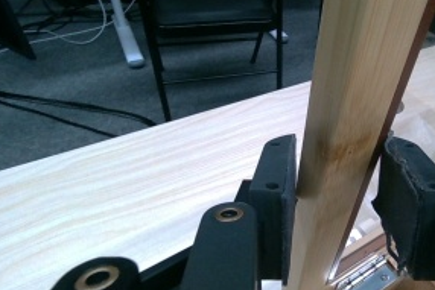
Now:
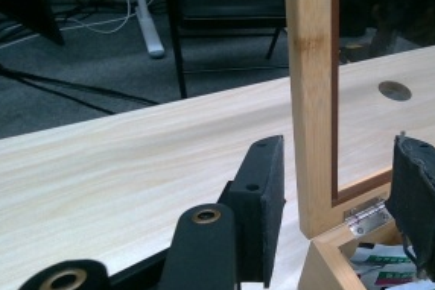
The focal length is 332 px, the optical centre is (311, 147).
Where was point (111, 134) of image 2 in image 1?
[64, 175]
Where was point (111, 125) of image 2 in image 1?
[64, 164]
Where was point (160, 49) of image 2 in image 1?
[139, 58]
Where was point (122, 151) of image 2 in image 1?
[76, 196]
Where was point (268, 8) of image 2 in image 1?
[250, 12]
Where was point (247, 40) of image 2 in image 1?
[230, 44]
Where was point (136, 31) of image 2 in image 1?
[113, 40]
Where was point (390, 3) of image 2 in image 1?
hidden
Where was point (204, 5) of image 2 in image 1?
[181, 12]
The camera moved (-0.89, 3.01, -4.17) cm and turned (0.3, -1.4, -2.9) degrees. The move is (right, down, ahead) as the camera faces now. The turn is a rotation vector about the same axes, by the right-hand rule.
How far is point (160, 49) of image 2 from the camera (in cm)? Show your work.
In image 1: (139, 58)
Lens distortion: small
With the camera's turn undone = (139, 58) rotated by (-0.3, 1.4, 2.9) degrees = (154, 53)
Shift in x = 154 − 160 = -6 px, too small to triangulate
Depth by eye ≈ 155.2 cm
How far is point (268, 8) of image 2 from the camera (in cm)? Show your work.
In image 1: (250, 12)
Lens distortion: small
With the camera's turn undone = (250, 12) rotated by (-0.3, 1.4, 2.9) degrees = (265, 12)
Shift in y = 12 − 8 = 4 px, too small to triangulate
Depth by eye ≈ 113.8 cm
